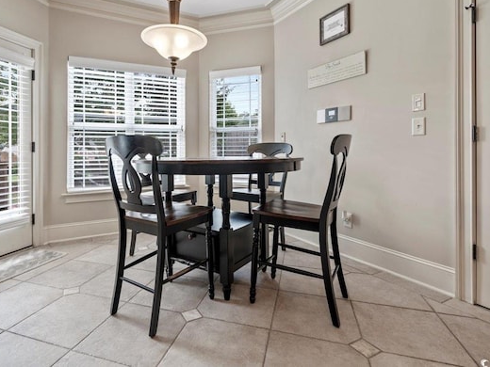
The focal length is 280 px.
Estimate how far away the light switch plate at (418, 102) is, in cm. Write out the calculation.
Edges: (418, 93), (418, 111)
True size ~ 13.1 cm
Size in the image = 111 - 93 = 18 px
Distance = focal length * true size / size in the image = 280 * 13.1 / 18 = 203.8 cm
